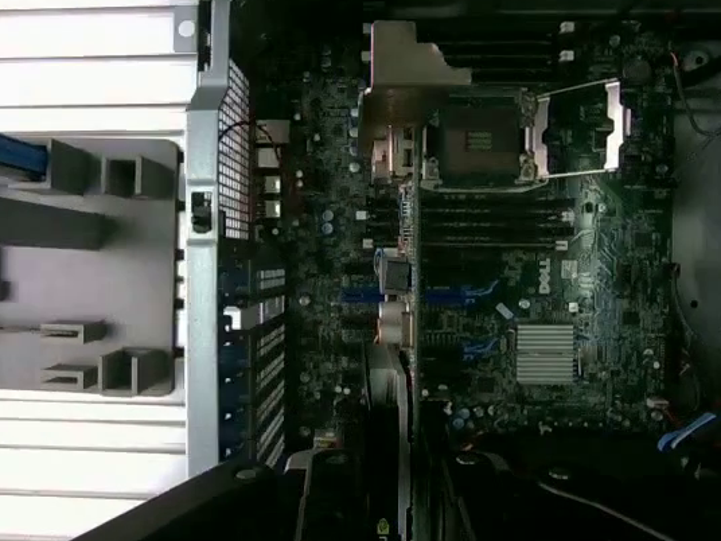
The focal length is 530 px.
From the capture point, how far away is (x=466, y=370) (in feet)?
1.306

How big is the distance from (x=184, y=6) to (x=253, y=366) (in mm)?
306

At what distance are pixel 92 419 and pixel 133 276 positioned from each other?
12.5 centimetres

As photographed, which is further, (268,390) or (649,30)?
(649,30)

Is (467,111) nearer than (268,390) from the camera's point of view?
No

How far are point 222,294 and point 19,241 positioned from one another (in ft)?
0.488

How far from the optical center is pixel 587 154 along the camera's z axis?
0.389 meters

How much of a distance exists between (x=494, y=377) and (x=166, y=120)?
0.330 meters

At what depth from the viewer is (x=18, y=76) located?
0.438 m

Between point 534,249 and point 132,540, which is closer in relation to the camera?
point 132,540

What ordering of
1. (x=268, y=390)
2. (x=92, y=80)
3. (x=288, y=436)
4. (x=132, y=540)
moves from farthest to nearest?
(x=92, y=80), (x=288, y=436), (x=268, y=390), (x=132, y=540)

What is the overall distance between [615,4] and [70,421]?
0.533m

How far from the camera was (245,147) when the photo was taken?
355mm

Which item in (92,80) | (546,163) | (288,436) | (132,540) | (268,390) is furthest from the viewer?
(92,80)

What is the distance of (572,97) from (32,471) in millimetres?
529

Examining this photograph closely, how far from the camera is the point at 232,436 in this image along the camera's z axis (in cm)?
29.6

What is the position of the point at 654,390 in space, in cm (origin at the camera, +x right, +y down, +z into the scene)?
(21.8, 8.9, 39.0)

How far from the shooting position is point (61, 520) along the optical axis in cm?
44.2

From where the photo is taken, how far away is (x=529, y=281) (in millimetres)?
394

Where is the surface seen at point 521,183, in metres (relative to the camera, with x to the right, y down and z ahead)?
(0.119, -0.064, 0.390)

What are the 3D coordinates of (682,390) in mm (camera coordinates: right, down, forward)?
(239, 89, 389)

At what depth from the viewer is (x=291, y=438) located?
408 mm

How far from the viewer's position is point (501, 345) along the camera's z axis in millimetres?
394
